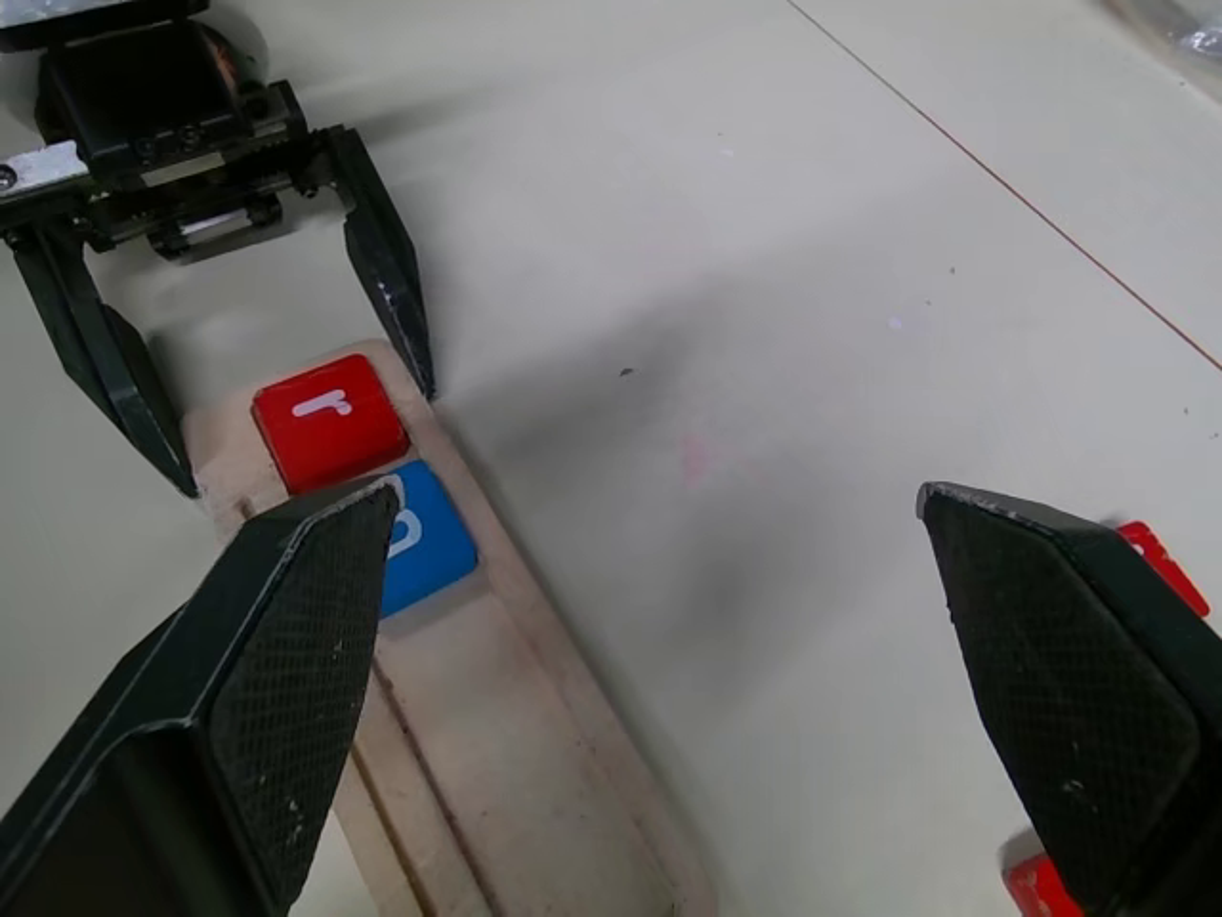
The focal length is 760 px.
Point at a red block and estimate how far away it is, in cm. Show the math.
Location: (329, 421)
Edges: (270, 449), (387, 399)
Apparent size = sqrt((387 - 270)^2 + (449 - 399)^2) = 127 px
Real size: about 3.2 cm
Distance = focal length * real size / apparent size = 760 * 3.2 / 127 = 19.1 cm
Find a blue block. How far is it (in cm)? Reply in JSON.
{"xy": [430, 554], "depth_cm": 18.6}
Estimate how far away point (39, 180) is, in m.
0.173
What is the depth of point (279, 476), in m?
0.196
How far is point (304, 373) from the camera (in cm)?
20.5
